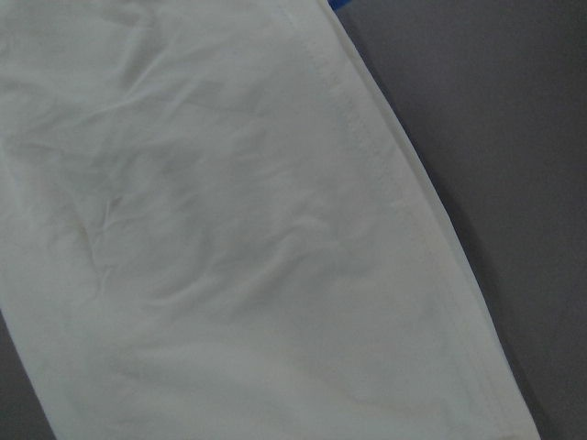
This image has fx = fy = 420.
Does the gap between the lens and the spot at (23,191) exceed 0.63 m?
no
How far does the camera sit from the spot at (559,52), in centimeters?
22.8 cm
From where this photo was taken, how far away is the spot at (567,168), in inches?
9.0 in
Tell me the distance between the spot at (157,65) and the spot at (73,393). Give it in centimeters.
22.4 cm
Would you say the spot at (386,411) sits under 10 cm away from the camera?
no
